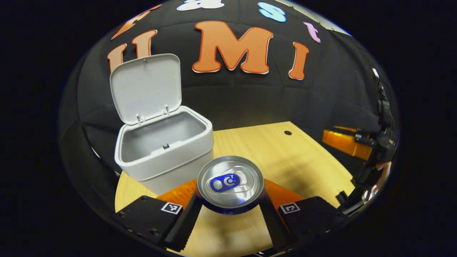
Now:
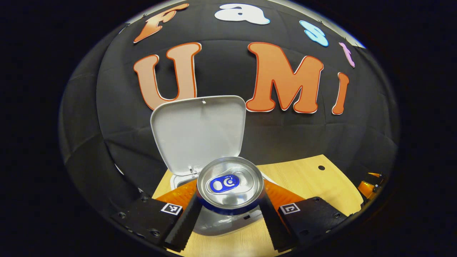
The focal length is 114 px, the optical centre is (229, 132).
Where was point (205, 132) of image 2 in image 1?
[148, 84]
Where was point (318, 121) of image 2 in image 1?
[274, 83]
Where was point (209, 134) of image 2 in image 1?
[151, 85]
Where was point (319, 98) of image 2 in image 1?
[270, 62]
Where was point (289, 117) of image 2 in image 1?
[239, 77]
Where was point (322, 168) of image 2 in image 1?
[288, 133]
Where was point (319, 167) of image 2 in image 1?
[285, 132]
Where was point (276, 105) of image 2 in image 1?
[222, 66]
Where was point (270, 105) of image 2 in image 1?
[216, 66]
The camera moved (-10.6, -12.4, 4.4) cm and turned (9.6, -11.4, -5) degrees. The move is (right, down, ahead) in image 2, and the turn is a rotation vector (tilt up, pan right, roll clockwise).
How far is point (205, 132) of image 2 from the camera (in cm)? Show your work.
In image 1: (148, 84)
Lens distortion: too large to triangulate
Depth ~ 24.8 cm
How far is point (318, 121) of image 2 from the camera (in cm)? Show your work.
In image 1: (274, 83)
Lens distortion: too large to triangulate
Depth ~ 48.7 cm
